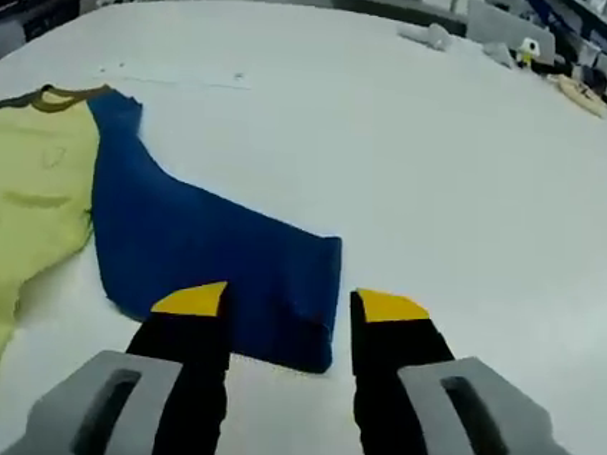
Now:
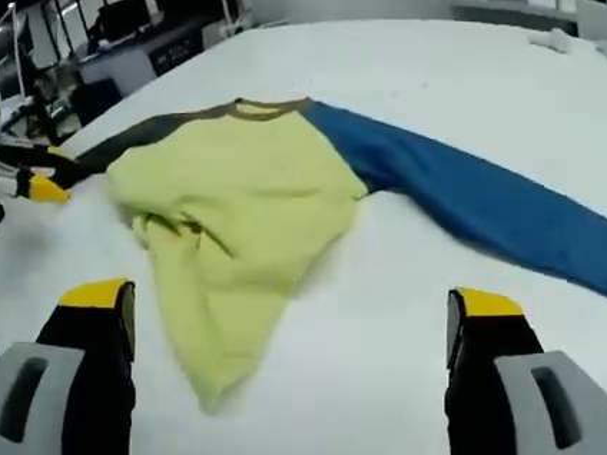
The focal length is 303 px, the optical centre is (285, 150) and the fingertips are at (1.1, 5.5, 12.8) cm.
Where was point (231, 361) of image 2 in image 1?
out of view
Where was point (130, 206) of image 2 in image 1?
out of view
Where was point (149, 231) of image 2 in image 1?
out of view
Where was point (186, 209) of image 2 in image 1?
out of view
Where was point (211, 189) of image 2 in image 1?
out of view
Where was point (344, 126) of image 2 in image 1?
[117, 120]
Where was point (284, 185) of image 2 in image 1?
[42, 191]
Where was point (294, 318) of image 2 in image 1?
[14, 346]
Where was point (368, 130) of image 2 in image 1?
[134, 127]
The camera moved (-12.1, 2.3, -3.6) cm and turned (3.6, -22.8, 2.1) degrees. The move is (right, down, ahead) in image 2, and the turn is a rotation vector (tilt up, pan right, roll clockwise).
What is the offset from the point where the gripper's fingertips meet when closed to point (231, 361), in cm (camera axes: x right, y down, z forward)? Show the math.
Match in image 1: out of view, so can't triangulate
Estimated depth ~ 15.9 cm
Right of the camera ~ -3.5 cm
Down from the camera ~ 13.7 cm
From the fingertips = (right, down, depth) - fingertips = (-3.5, 13.7, 15.9) - (1.1, 5.5, 12.8) = (-4.6, 8.2, 3.1) cm
Between the fingers? no
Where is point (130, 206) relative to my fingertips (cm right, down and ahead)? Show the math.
Match in image 1: out of view, so can't triangulate
Estimated depth ~ 27.6 cm
Right of the camera ~ -15.7 cm
Down from the camera ~ 5.7 cm
From the fingertips = (right, down, depth) - fingertips = (-15.7, 5.7, 27.6) - (1.1, 5.5, 12.8) = (-16.8, 0.2, 14.8) cm
Between the fingers? no
